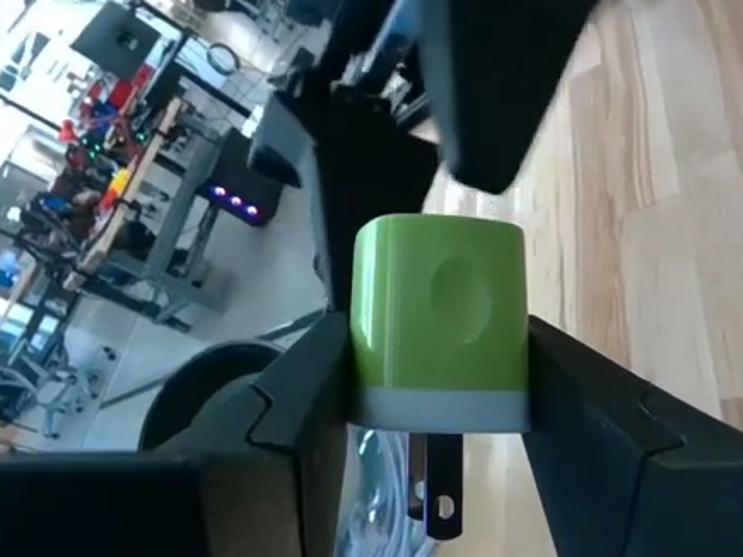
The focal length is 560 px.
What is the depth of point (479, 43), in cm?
10.2
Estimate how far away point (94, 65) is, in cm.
368.6
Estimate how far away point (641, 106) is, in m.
0.423
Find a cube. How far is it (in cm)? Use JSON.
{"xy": [441, 320], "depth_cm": 9.2}
